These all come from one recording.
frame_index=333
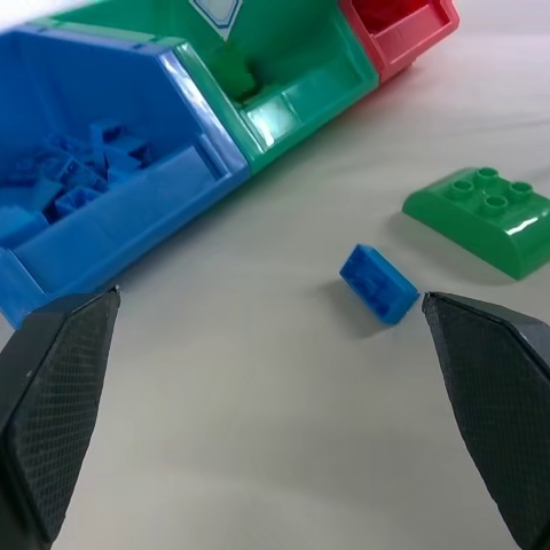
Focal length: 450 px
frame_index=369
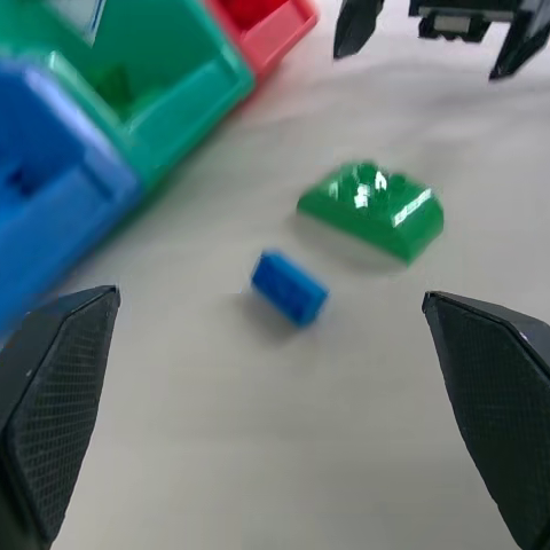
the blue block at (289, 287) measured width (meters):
0.018
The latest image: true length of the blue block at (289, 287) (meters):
0.032
